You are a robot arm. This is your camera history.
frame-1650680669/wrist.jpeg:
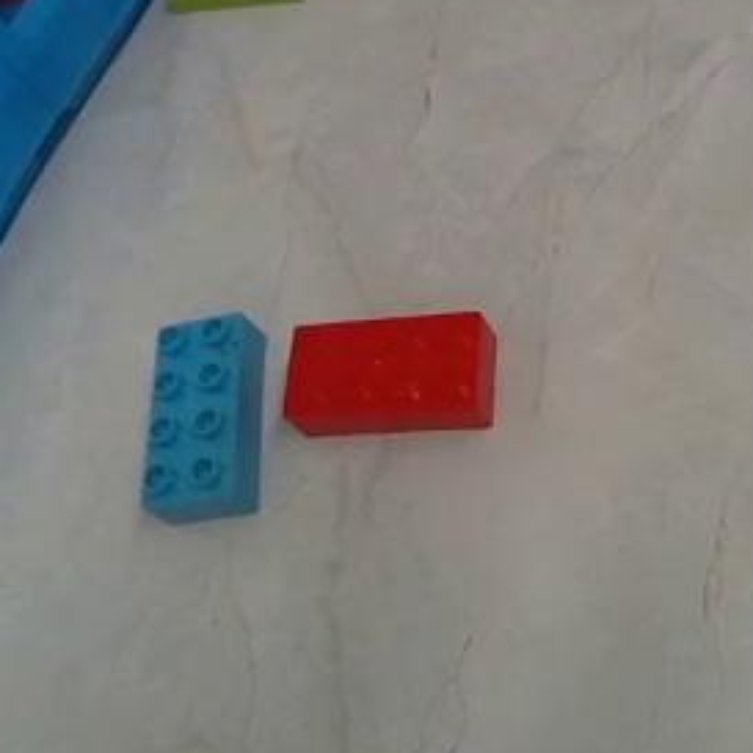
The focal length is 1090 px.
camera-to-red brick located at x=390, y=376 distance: 13 in.
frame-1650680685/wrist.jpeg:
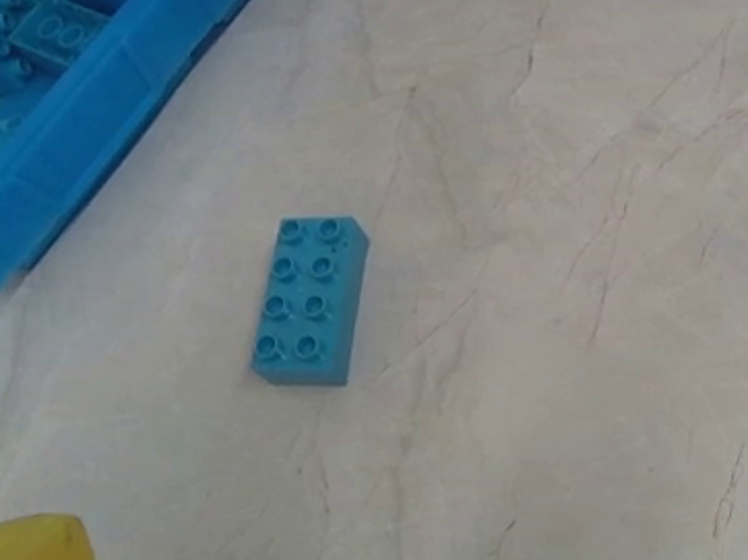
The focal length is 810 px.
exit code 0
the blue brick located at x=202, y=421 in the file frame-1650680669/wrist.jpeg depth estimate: 14 in.
